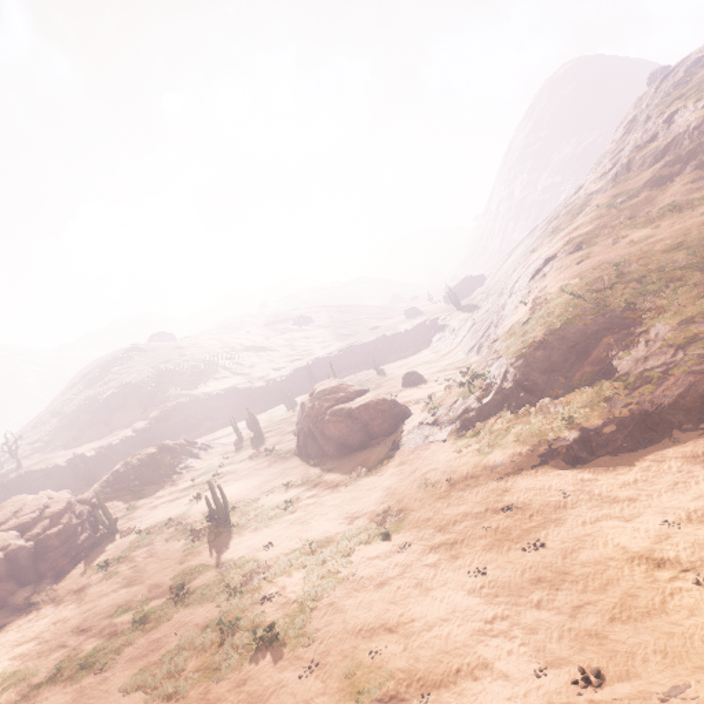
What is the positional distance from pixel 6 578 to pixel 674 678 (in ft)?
116

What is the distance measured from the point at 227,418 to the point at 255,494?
1707 inches

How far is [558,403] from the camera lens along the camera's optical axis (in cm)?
2131

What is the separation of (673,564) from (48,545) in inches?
1406

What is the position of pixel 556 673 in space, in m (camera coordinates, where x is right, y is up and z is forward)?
(4.89, -7.68, 9.88)

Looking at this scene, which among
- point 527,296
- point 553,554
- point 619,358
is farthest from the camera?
point 527,296

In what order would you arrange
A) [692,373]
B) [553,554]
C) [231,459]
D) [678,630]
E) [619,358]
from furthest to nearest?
[231,459] → [619,358] → [692,373] → [553,554] → [678,630]

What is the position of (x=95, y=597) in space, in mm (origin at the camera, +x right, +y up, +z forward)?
(-13899, -13453, 24323)

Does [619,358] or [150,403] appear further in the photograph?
[150,403]

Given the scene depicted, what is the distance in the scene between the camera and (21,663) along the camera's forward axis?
66.9 ft

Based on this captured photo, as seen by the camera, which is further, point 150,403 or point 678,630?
point 150,403

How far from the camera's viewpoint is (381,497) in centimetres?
2235

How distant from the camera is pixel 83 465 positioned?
61.9 metres

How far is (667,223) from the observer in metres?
30.7

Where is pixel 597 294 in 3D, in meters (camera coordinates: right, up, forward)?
(14.84, 3.39, 25.79)

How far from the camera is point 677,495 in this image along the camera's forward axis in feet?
47.2

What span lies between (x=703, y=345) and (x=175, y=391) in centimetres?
7816

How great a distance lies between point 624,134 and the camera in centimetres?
5742

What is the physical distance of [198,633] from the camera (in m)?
17.3

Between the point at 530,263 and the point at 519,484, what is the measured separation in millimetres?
34838

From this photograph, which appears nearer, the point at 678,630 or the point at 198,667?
the point at 678,630

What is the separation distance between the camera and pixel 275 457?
3969cm

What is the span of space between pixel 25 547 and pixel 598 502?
34.3 meters
